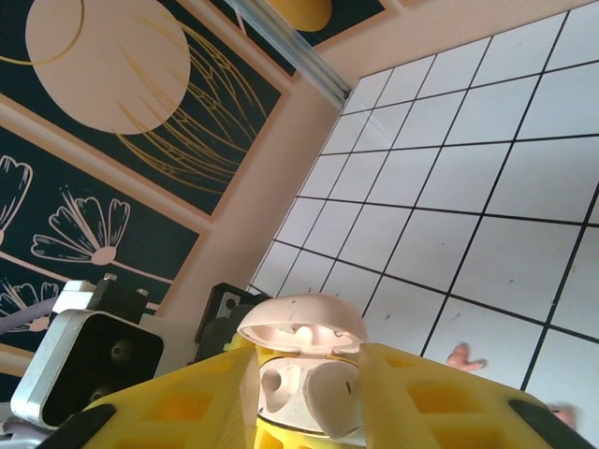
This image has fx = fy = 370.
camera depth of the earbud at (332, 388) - 4.1 inches.
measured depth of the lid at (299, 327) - 4.5 inches.
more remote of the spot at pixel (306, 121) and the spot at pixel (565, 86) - The spot at pixel (306, 121).
